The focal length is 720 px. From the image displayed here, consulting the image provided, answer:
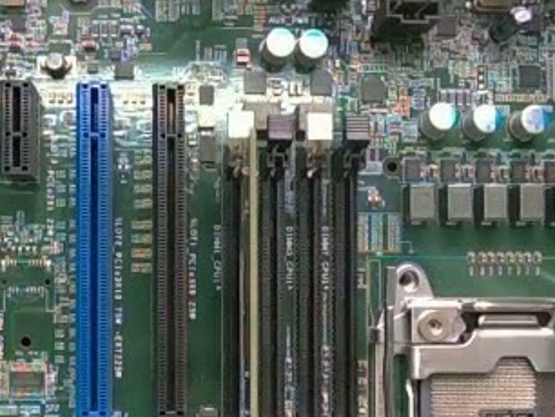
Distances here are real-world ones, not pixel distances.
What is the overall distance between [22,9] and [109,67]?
29 millimetres

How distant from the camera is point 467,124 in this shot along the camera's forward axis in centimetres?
21.0

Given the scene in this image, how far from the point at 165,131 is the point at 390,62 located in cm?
6.8

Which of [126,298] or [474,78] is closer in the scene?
[126,298]

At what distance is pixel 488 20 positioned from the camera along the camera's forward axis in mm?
219

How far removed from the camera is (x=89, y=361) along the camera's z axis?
0.183 meters

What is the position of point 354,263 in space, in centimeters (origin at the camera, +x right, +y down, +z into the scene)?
(2.1, 1.6, 20.2)

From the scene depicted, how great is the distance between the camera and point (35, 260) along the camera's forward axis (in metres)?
0.192

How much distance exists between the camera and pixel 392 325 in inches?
7.24

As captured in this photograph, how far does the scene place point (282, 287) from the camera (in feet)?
0.651

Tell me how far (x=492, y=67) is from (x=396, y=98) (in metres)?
0.030

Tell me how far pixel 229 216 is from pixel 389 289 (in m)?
0.049

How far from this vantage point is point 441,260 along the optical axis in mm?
208

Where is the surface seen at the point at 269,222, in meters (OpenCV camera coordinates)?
(-0.003, 0.004, 0.199)

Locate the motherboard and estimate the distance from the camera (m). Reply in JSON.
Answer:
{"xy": [37, 272], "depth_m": 0.191}

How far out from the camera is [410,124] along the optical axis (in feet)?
0.694

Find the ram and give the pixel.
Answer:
(254,345)
